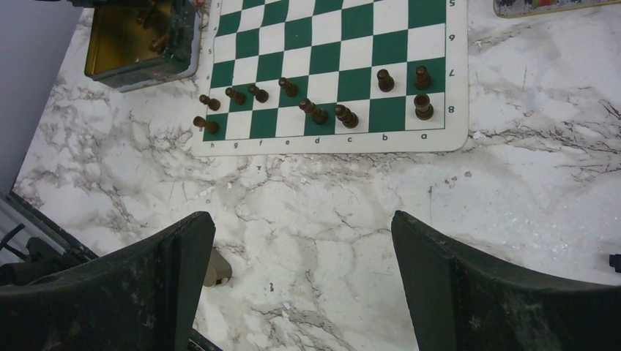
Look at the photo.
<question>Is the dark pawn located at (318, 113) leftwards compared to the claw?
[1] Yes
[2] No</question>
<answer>[2]</answer>
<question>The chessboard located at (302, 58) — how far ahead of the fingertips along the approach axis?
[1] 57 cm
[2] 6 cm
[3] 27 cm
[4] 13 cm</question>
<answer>[3]</answer>
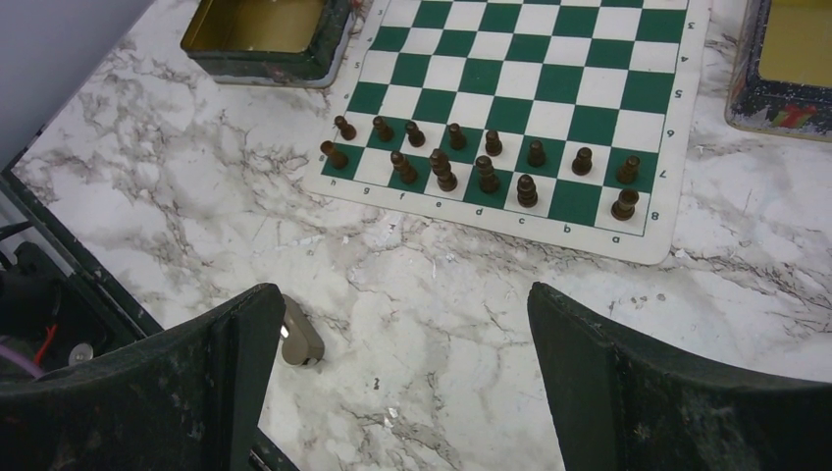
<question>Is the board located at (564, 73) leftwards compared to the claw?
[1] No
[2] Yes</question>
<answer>[1]</answer>
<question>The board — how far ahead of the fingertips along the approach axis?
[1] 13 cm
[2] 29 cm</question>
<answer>[2]</answer>
